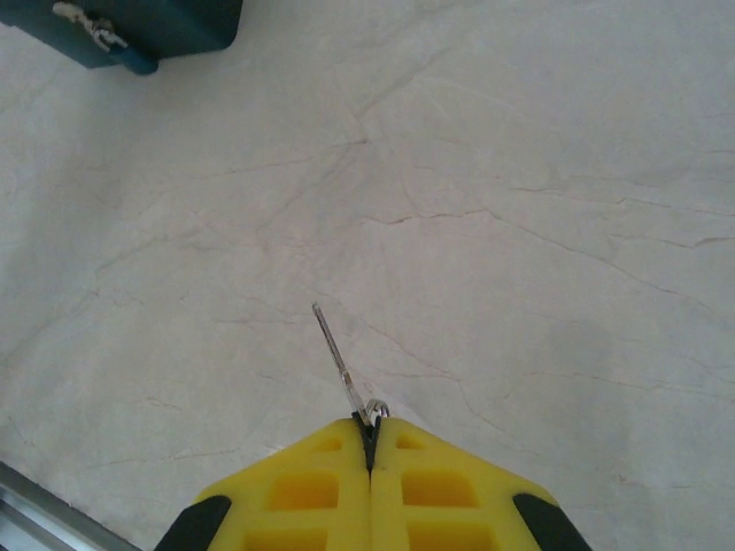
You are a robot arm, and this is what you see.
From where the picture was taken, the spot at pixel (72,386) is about 33.7cm away.
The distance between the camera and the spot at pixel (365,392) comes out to 24.1cm.
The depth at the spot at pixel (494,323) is 21.9cm.
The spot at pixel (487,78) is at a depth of 23.7cm.
